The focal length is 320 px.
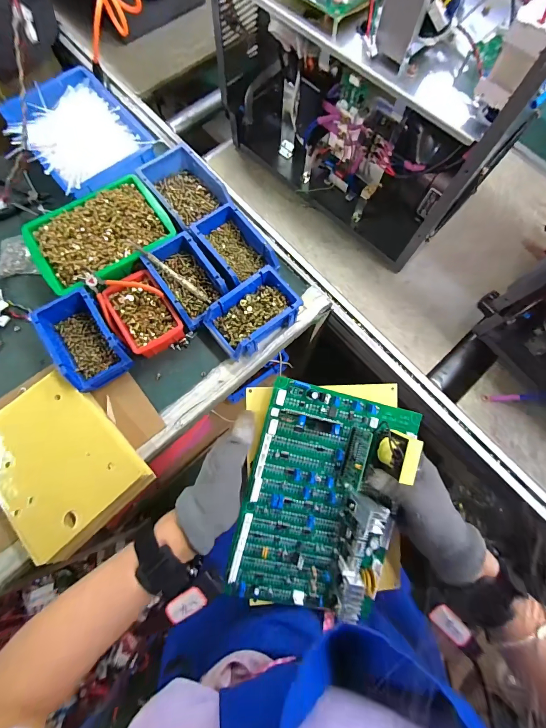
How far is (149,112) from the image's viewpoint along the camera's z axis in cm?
81.7

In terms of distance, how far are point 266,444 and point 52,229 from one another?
0.585 m

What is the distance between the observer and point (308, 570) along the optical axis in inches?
14.13

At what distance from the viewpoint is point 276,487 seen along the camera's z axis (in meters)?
0.351

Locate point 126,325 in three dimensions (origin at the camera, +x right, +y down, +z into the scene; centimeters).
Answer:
(-26.8, -7.1, 59.0)

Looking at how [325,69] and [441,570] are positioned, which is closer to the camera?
[441,570]

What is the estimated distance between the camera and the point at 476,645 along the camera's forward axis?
0.328 m

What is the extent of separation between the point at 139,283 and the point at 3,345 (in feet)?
0.945

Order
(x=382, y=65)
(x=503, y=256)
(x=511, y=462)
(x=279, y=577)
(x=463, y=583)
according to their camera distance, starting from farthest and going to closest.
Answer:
(x=503, y=256), (x=511, y=462), (x=382, y=65), (x=279, y=577), (x=463, y=583)

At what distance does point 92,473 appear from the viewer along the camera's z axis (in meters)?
0.510

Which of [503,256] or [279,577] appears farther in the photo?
[503,256]

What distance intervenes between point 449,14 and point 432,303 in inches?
17.10

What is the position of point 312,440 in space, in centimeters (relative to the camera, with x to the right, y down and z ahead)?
(4.4, 8.5, 35.8)

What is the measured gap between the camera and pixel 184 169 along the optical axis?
69.8cm

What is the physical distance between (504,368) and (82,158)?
0.974 meters

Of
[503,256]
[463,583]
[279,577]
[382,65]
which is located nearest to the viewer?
[463,583]

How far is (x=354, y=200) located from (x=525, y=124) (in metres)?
0.310

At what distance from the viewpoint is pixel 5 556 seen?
0.512 m

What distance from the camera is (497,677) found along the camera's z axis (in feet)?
1.043

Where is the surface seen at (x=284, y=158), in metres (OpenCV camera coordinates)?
(0.028, -0.501, 0.784)

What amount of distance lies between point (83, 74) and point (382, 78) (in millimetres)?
651

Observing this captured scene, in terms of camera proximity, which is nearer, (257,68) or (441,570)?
(441,570)

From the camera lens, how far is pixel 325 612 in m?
0.362
